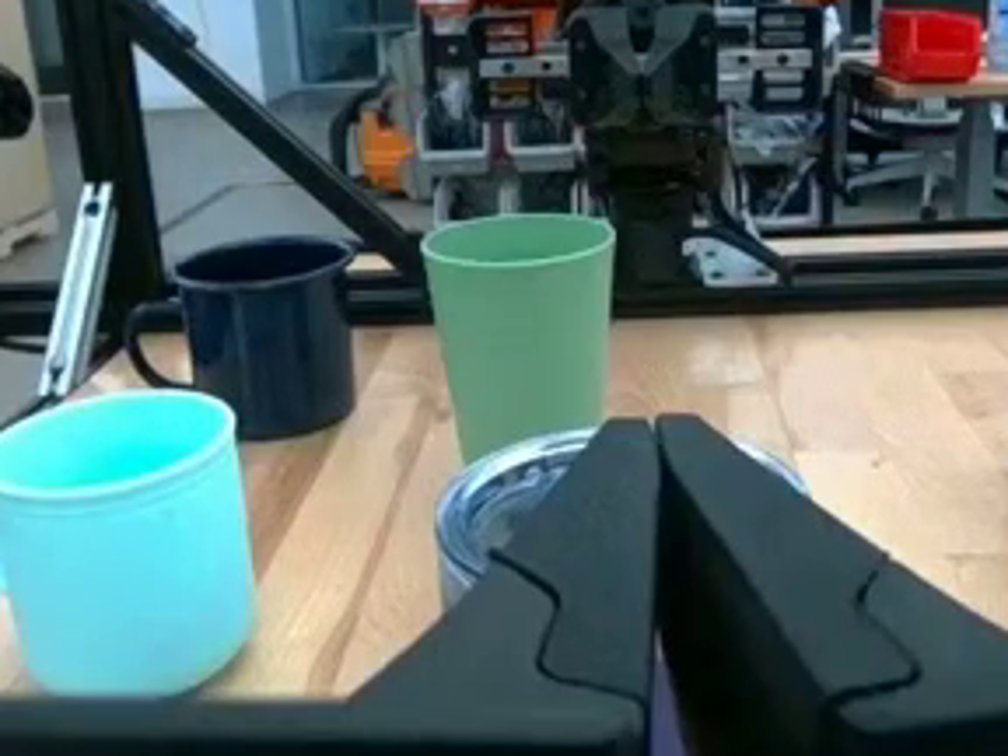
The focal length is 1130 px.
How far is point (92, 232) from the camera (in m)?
0.739
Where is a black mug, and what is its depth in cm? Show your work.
Location: (288, 330)
Opposite edges: (190, 339), (351, 339)
Apparent span = 351 - 190 = 161 px
Physical span ≈ 8.4 cm
Depth = focal length * physical span / apparent span = 1130 * 8.4 / 161 = 59.0 cm
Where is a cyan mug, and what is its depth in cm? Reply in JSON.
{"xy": [99, 491], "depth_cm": 35.5}
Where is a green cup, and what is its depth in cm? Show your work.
Location: (526, 397)
Opposite edges: (444, 346), (605, 314)
Apparent span = sqrt((605 - 444)^2 + (346 - 314)^2) = 164 px
Physical span ≈ 7.1 cm
Depth = focal length * physical span / apparent span = 1130 * 7.1 / 164 = 48.9 cm
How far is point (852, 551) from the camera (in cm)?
7.4
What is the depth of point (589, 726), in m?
0.035
